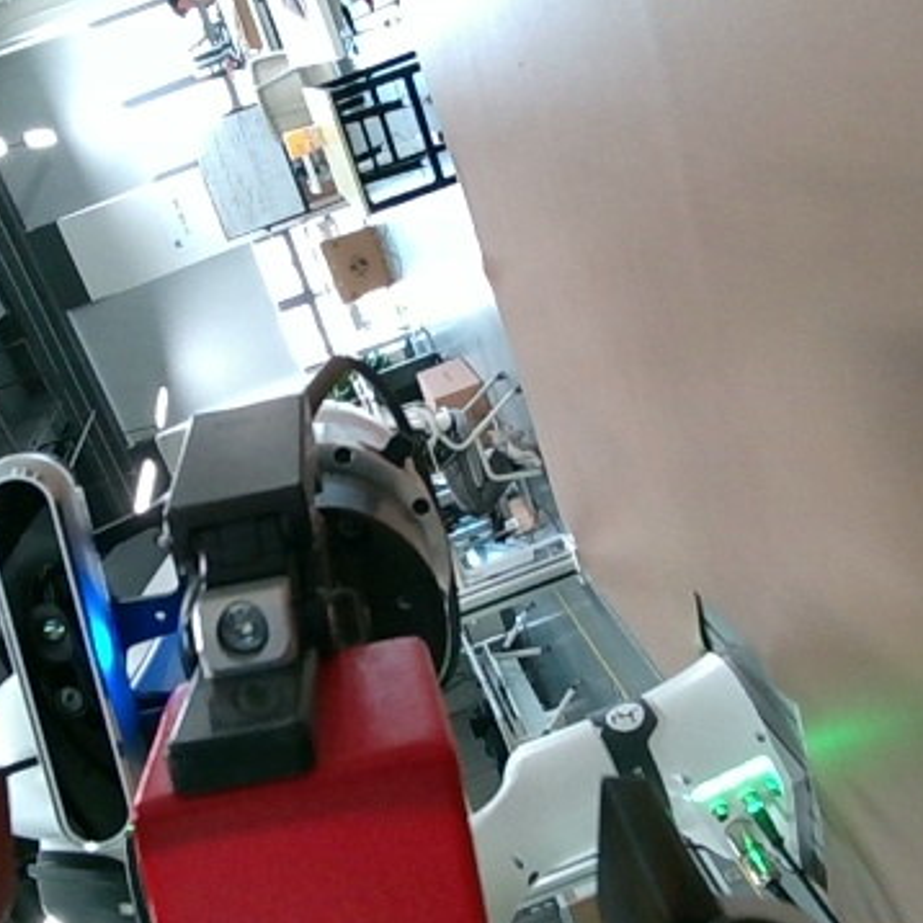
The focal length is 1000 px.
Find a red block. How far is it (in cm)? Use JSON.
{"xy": [318, 895], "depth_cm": 16.5}
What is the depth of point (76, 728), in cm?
26.4
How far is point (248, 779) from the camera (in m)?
0.164
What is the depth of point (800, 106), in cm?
49.3
